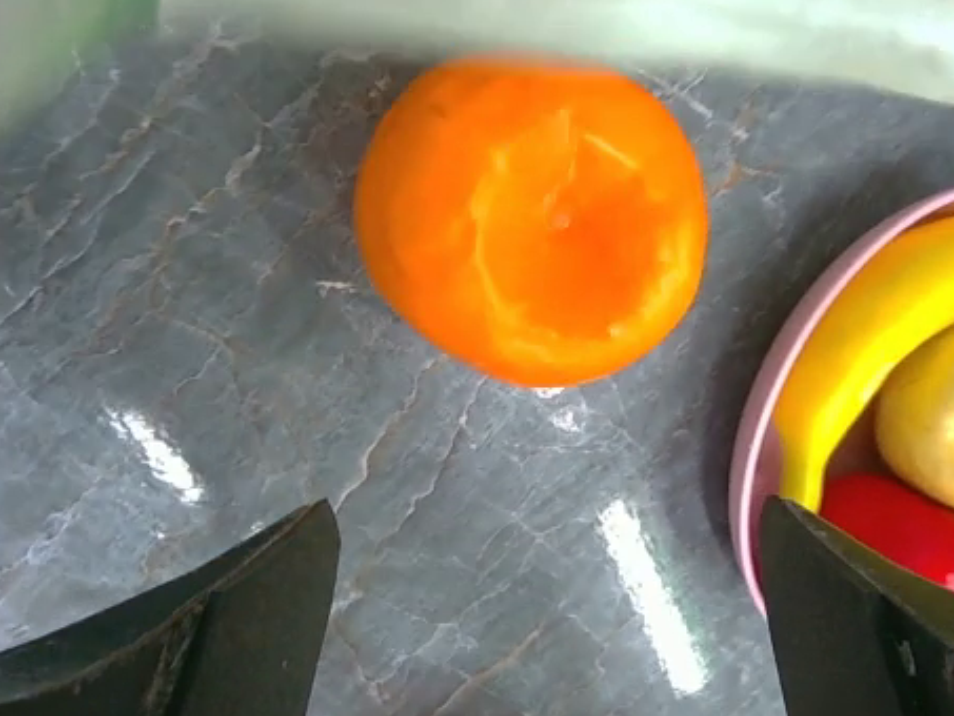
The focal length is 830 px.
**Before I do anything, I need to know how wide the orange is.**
approximately 83 mm

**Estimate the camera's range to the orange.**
approximately 181 mm

